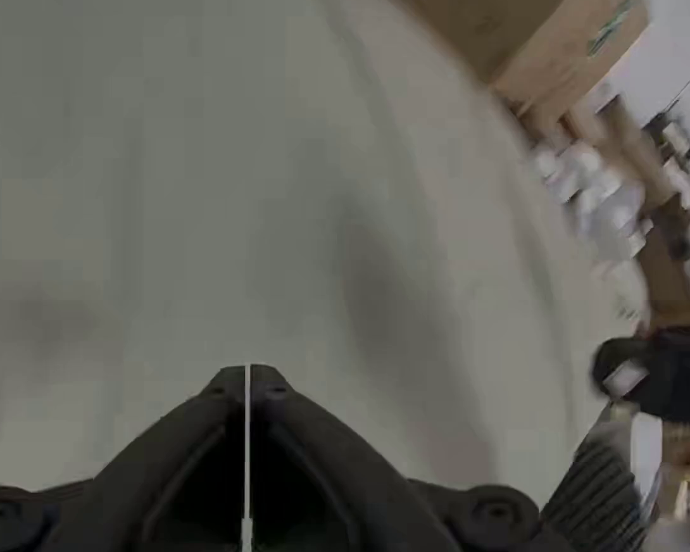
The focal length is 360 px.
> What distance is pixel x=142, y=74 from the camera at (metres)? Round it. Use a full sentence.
Pixel x=142, y=74 lies at roughly 0.23m from the camera.
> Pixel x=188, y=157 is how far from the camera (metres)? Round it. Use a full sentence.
The camera is separated from pixel x=188, y=157 by 0.23m.
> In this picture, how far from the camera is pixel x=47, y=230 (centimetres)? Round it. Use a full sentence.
Pixel x=47, y=230 appears at a camera distance of 16cm.
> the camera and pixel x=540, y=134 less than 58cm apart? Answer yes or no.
no
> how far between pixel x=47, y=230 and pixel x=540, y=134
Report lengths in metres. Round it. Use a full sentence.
The real-world distance between pixel x=47, y=230 and pixel x=540, y=134 is approximately 0.97m.
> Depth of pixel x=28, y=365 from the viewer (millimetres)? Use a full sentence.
Looking through the camera, pixel x=28, y=365 is about 130mm away.
